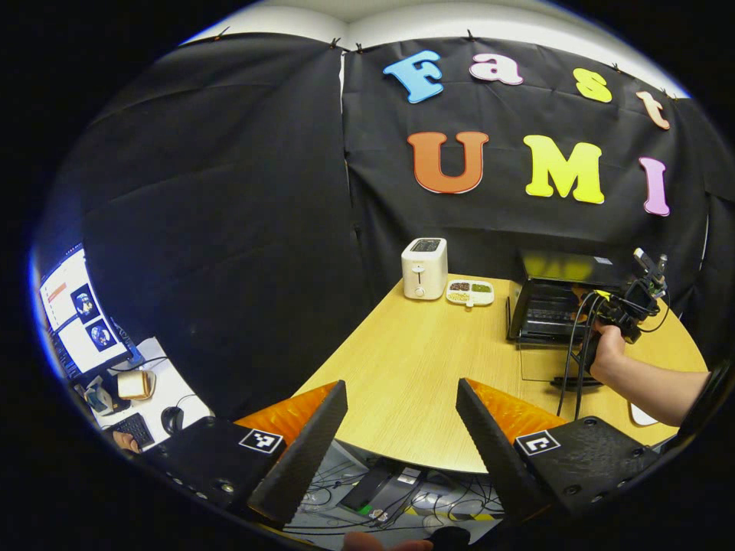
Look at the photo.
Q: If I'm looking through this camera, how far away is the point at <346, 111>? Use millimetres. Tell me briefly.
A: Depth: 752 mm.
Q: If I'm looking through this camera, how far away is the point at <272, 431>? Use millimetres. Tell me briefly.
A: Depth: 81 mm.
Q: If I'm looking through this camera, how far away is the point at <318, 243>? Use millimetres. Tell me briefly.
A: Depth: 826 mm.
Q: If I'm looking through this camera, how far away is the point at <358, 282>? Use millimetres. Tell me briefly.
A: Depth: 1024 mm.
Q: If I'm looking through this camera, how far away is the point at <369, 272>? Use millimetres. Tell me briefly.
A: Depth: 1059 mm.
